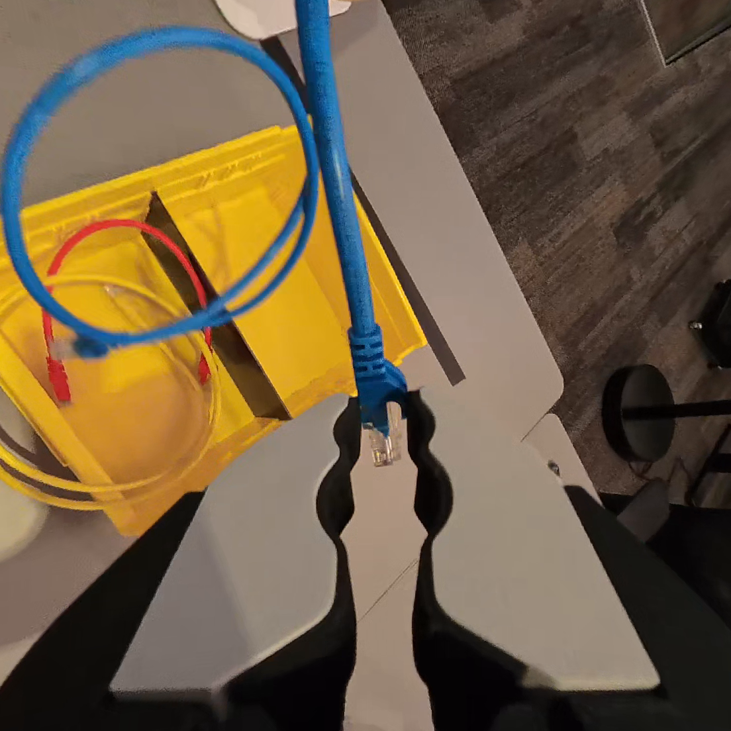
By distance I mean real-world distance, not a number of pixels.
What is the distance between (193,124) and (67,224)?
0.186m

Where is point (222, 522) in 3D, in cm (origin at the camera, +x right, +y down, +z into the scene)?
(-2.3, 2.7, 8.7)

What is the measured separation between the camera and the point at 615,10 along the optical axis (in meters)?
2.282

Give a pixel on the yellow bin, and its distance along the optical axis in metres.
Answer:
(306, 329), 0.545 metres

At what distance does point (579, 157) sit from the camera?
2.034m

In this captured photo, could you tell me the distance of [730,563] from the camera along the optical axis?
1019 millimetres

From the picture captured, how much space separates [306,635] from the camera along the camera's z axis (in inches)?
2.61

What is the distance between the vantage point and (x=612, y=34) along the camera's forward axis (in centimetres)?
225.2

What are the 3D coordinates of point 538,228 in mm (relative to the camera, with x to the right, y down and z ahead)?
(598, -444, 1861)

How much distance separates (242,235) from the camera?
1.723 feet

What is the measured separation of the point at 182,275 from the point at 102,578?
1.352 feet

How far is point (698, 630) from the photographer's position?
0.211 ft

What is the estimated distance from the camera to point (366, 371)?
13.3cm

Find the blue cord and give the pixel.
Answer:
[340, 178]
